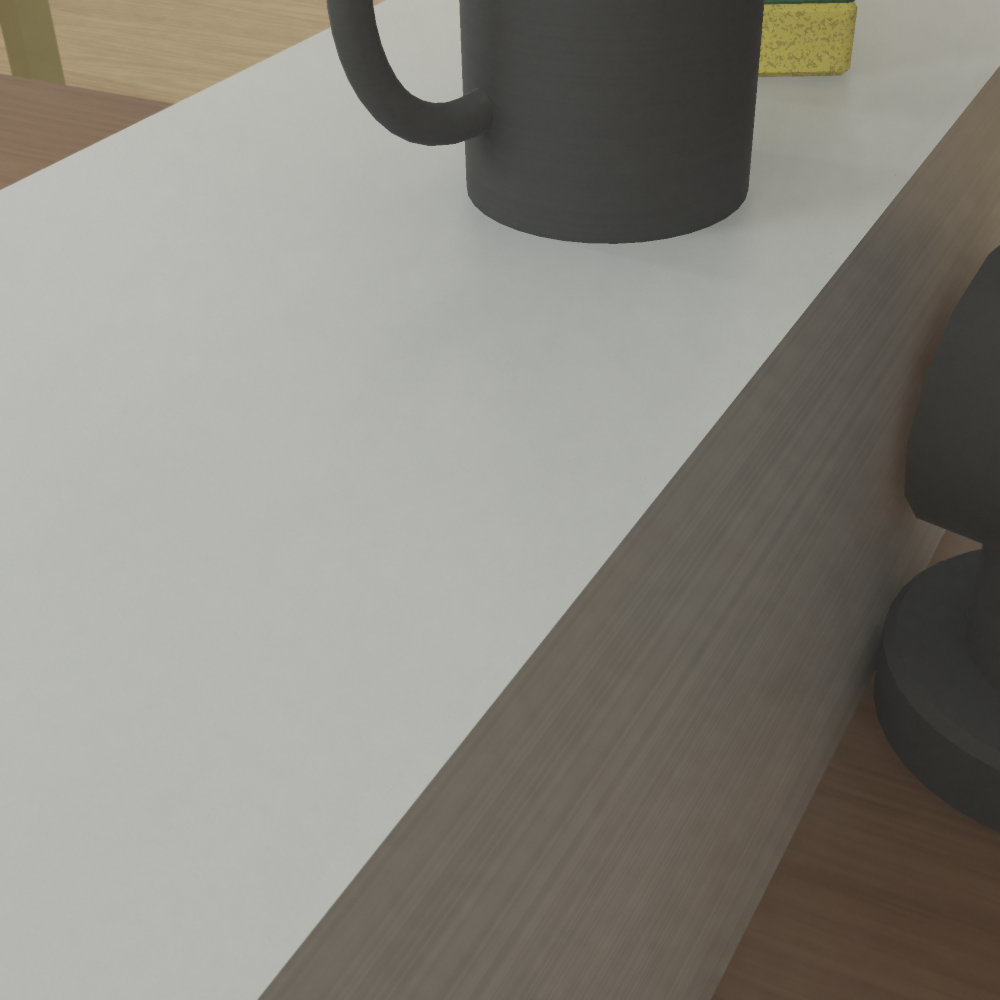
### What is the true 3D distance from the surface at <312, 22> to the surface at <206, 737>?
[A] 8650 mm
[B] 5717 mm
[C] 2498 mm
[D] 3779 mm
D

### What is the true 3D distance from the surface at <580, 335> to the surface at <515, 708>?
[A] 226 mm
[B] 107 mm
B

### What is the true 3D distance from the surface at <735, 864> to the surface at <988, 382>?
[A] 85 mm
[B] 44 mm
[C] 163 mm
C

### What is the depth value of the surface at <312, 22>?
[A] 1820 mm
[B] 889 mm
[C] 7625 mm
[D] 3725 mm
D

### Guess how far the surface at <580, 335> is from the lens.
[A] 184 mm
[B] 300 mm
B

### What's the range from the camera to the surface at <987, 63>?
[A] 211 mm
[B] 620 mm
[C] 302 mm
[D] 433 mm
D

